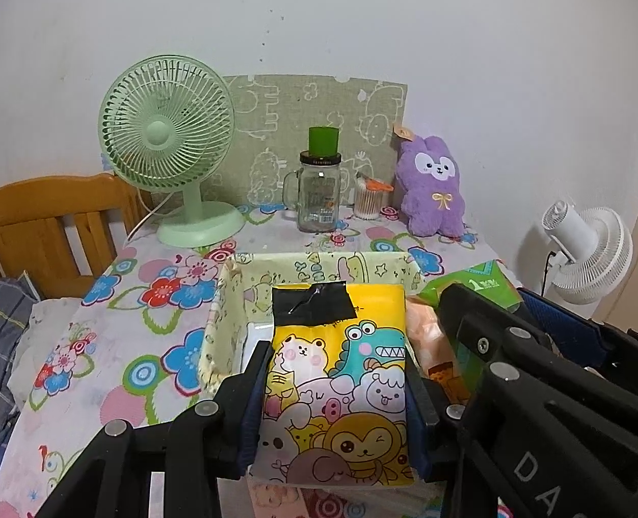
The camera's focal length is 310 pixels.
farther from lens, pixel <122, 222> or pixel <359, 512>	Pixel <122, 222>.
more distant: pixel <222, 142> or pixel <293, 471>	Pixel <222, 142>.
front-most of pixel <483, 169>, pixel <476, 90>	Pixel <476, 90>.
